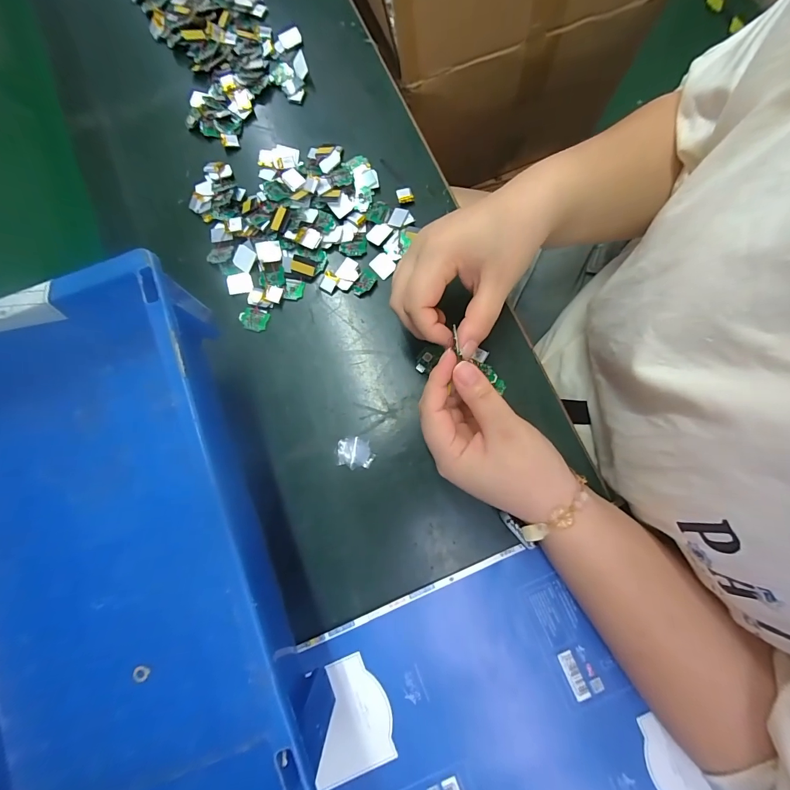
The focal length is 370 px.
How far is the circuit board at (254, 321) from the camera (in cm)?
33.5
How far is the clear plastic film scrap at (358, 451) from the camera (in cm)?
31.2
